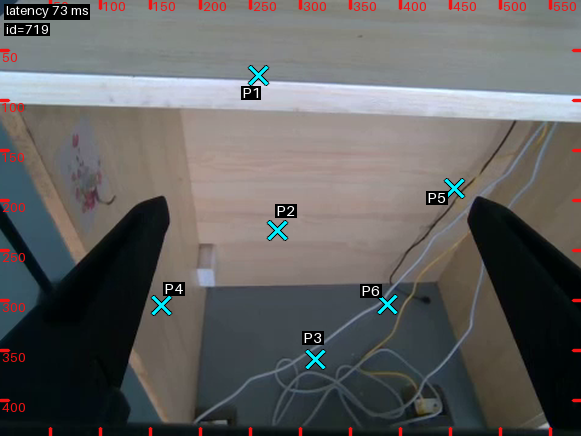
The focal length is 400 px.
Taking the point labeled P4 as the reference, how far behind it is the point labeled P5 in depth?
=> 33.3 cm.
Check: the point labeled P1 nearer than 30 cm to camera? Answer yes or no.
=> Yes
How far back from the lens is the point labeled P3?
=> Its depth is about 107.0 cm.
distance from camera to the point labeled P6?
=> Looks like 118.0 cm.
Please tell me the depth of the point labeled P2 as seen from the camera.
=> It's 103.0 cm away.
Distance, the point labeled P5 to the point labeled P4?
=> Looks like 71.8 cm.
